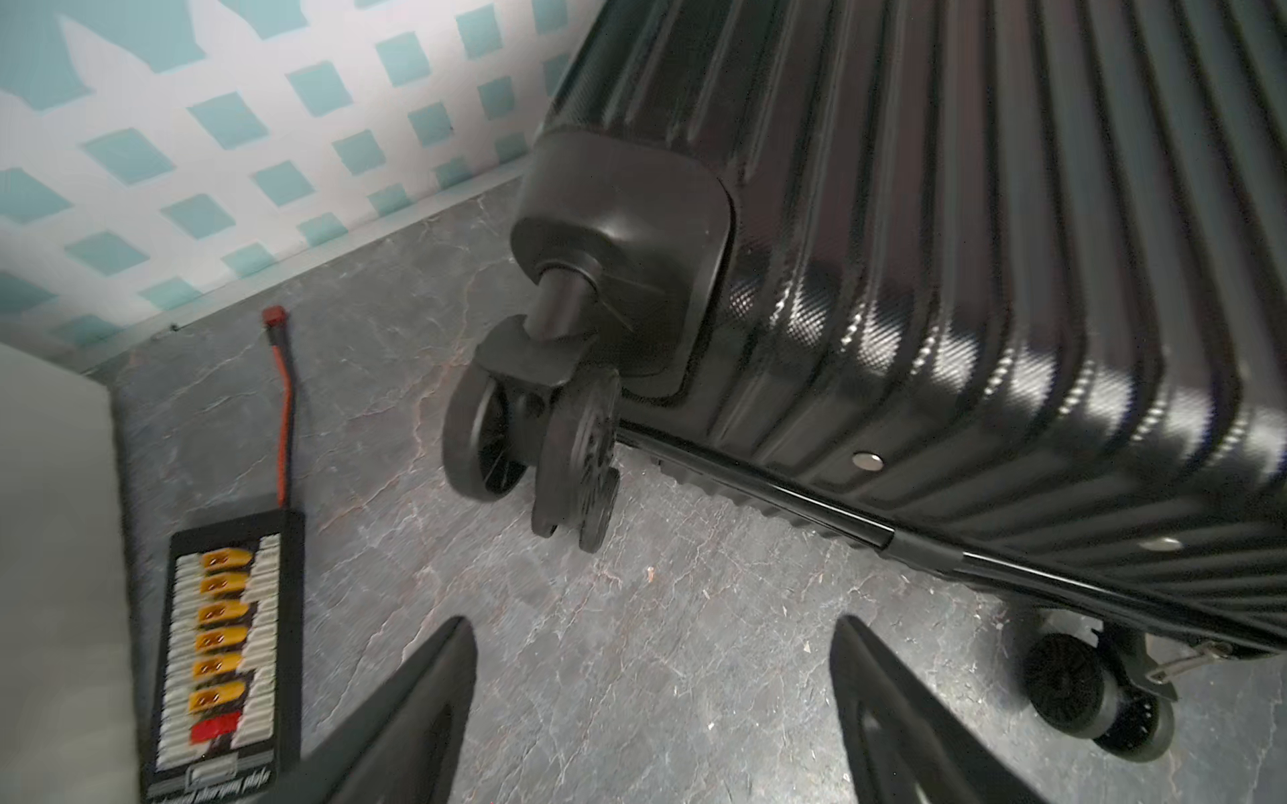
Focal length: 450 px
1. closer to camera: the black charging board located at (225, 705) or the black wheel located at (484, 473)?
The nearer one is the black wheel.
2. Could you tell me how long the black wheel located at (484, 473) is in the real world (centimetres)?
It comes to about 3.9 cm.
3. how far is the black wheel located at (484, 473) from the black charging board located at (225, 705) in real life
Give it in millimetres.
Around 259 mm, point to point.
